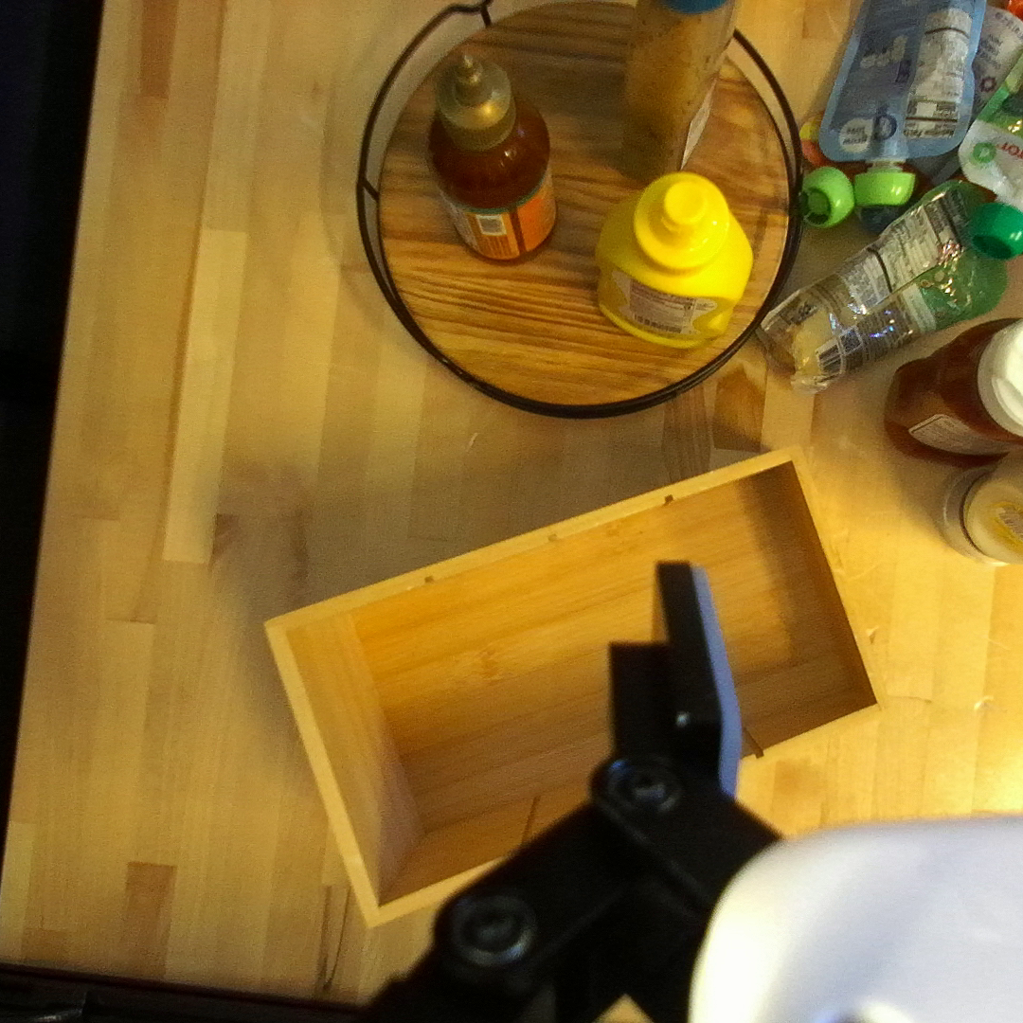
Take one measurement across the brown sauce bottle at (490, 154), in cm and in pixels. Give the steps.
Real size ≈ 5.3 cm
Edges: (436, 175), (548, 133)
Size in pixels = sqrt((548 - 436)^2 + (175 - 133)^2) = 120 px
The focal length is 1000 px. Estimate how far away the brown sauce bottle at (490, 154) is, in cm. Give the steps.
Depth = focal length * real size / size in pixels = 1000 * 5.3 / 120 = 44.2 cm
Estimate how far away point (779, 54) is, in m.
0.575
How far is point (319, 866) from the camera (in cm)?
57.3
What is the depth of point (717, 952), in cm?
7.5
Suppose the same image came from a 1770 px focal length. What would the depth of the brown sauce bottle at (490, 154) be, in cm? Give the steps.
Depth = focal length * real size / size in pixels = 1770 * 5.3 / 120 = 78.2 cm
